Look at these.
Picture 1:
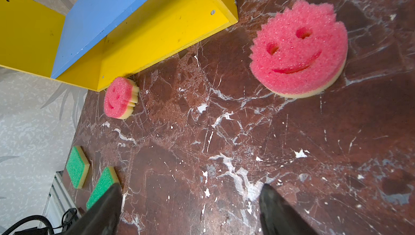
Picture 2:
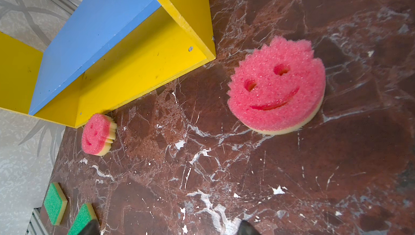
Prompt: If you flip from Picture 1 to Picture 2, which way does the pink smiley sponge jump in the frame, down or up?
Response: Down.

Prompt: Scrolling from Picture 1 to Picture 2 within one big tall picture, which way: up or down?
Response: Up.

